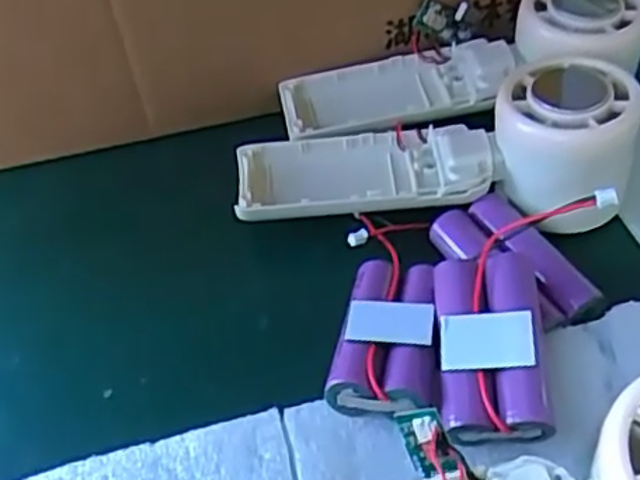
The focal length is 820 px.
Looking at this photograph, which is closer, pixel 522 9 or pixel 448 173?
pixel 448 173

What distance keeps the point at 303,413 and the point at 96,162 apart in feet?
0.617

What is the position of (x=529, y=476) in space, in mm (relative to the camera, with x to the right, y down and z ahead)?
(59, 67, 233)

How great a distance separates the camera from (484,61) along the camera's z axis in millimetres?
379

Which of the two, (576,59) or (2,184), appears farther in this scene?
(2,184)

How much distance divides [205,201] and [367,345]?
0.137m

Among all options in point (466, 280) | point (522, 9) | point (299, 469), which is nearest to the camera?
point (299, 469)

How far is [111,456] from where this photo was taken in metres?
0.284

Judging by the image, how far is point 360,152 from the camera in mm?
367

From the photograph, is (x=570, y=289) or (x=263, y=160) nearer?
(x=570, y=289)

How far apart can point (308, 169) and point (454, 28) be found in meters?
0.099

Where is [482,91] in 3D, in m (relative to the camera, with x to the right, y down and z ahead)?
(0.073, -0.067, 0.371)

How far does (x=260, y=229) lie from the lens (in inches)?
14.27

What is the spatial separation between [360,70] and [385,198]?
3.67 inches

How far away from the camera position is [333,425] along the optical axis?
286mm

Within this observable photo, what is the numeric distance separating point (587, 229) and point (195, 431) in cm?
18.4

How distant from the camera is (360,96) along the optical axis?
1.330ft

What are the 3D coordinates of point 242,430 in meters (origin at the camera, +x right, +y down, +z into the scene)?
(-0.027, 0.067, 0.287)

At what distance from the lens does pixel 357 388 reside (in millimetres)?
277

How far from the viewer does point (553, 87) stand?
0.341 m

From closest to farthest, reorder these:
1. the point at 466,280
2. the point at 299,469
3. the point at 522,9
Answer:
the point at 299,469, the point at 466,280, the point at 522,9

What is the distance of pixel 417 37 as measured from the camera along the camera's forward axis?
1.287 feet

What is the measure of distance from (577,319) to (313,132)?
140 millimetres
